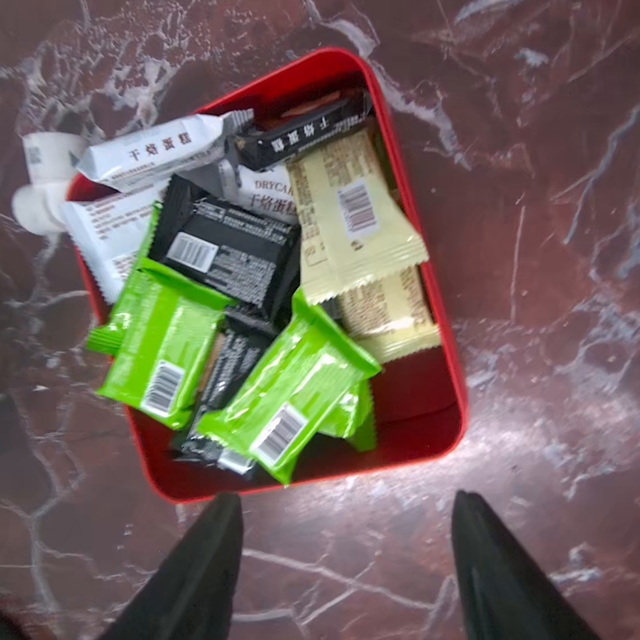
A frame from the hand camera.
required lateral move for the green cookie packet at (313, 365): left
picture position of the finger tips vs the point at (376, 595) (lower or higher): higher
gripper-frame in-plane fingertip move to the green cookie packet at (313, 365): 16 mm left, 27 mm down
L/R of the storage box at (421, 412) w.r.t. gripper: right
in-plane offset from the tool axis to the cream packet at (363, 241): 7 mm right, 28 mm up
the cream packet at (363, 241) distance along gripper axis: 100 mm
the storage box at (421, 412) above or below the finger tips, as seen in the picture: above
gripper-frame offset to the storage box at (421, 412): 45 mm right, 81 mm down, 119 mm forward
